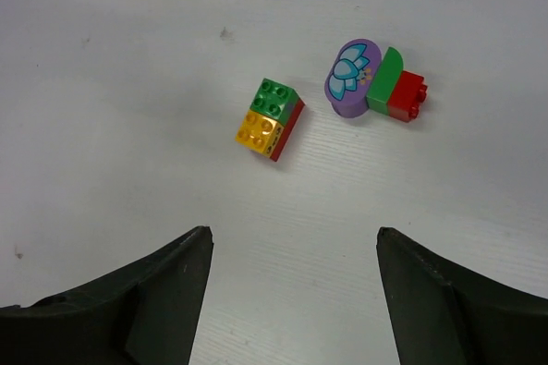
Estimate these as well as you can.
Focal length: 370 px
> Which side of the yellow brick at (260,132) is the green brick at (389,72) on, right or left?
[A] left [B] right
B
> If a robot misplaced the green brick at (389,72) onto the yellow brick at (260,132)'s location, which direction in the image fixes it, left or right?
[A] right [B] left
A
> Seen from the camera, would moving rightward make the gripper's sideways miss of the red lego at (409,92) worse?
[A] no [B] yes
A
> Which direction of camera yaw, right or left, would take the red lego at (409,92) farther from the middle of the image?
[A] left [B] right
A
